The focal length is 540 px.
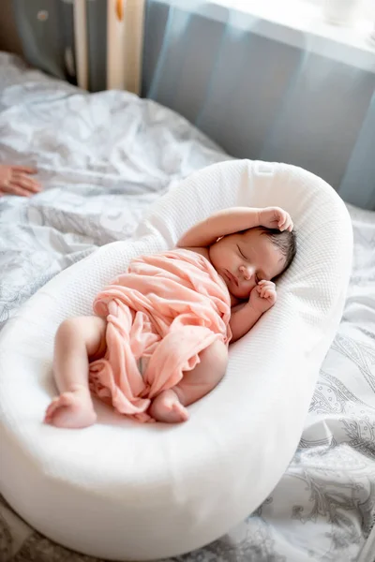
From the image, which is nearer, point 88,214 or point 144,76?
point 88,214

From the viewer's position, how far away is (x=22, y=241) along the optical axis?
143 cm

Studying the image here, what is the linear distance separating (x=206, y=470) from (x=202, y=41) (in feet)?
5.15

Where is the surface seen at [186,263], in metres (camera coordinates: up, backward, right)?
(0.04, -1.13, 0.00)

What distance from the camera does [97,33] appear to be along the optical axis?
79.7 inches

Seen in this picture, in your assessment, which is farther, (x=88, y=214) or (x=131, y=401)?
(x=88, y=214)

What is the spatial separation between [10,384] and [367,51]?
4.49ft

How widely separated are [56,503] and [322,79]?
4.74 ft

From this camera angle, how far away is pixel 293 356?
97 cm

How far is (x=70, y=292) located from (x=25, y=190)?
0.64 meters

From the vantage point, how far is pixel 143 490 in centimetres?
76

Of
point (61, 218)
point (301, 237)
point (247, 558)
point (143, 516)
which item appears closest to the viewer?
point (143, 516)

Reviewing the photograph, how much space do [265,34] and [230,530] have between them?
1.47 metres

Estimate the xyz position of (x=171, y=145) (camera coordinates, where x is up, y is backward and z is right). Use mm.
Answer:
(452, -1807, -55)

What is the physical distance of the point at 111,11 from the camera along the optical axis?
1.89 meters

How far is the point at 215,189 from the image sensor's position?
1337 millimetres

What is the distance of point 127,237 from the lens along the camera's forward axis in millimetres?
1502

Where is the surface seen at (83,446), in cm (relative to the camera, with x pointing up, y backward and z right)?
(-25, -81, -16)

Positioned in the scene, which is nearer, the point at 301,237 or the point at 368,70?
the point at 301,237

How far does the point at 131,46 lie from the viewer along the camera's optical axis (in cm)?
204

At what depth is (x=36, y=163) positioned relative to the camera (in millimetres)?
1720

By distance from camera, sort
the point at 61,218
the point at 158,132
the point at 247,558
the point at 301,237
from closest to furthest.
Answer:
the point at 247,558 → the point at 301,237 → the point at 61,218 → the point at 158,132

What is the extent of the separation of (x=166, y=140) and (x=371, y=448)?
1186 mm
